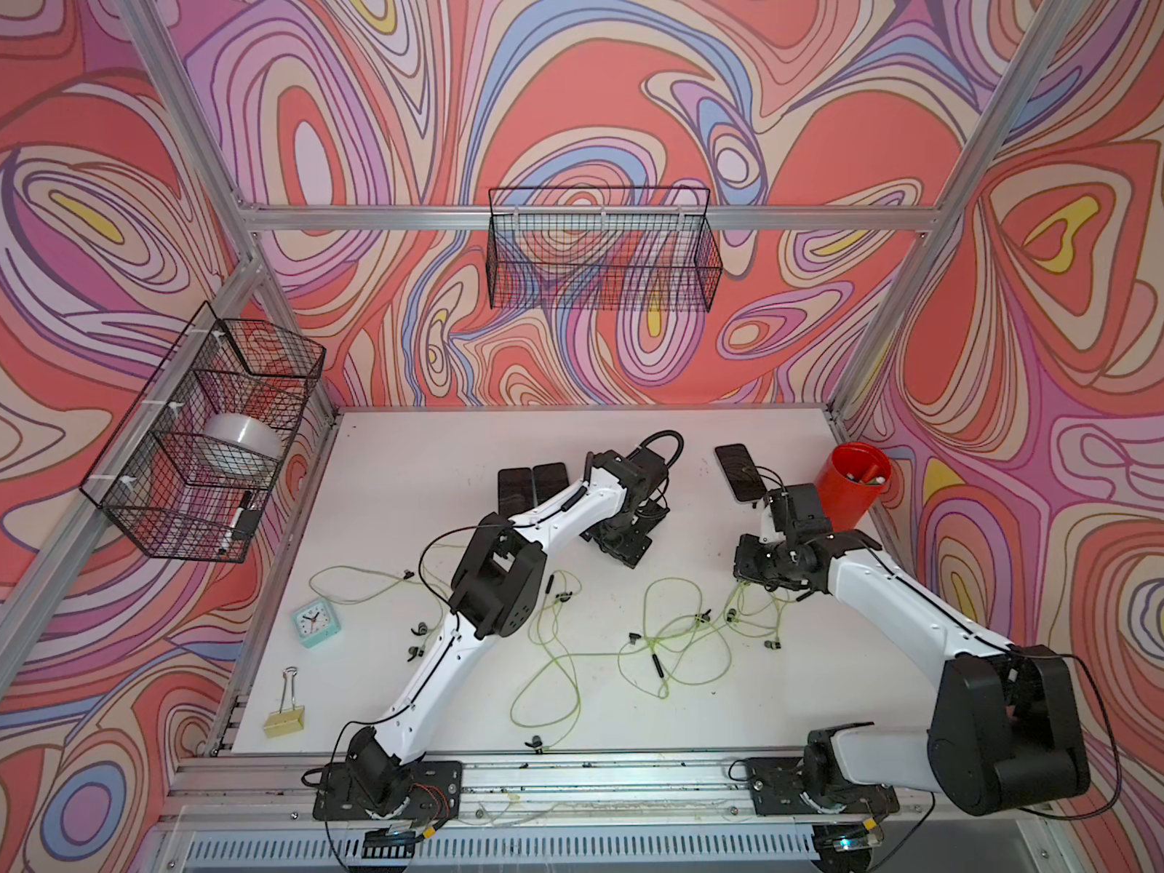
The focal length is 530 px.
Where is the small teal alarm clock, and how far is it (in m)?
(318, 620), 0.893 m
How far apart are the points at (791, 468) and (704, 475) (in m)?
0.182
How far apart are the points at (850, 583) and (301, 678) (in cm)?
81.4
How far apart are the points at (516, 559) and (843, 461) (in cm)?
67.1
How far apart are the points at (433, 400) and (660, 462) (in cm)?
61.4
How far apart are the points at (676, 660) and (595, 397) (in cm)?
61.8
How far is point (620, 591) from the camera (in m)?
0.940
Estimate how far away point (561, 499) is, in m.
0.686
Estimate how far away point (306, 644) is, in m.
0.879
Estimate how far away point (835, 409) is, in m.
1.251
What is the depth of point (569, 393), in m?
1.246
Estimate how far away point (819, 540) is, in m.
0.638
